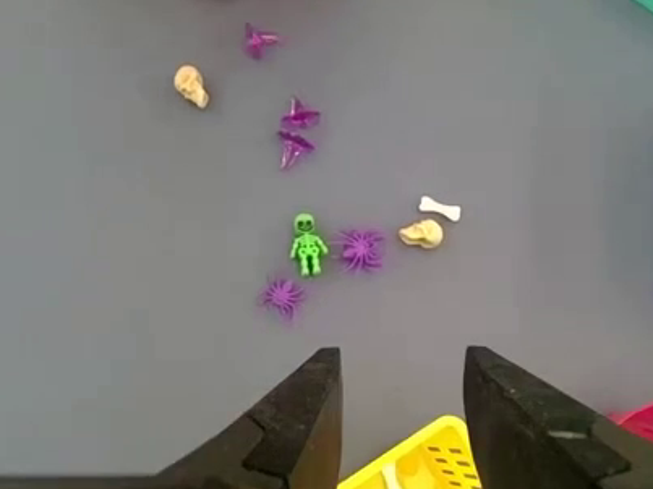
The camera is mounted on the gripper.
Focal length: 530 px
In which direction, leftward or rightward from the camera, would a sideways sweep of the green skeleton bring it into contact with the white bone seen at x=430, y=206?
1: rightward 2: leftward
1
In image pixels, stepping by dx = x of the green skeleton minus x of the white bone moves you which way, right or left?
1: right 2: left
2
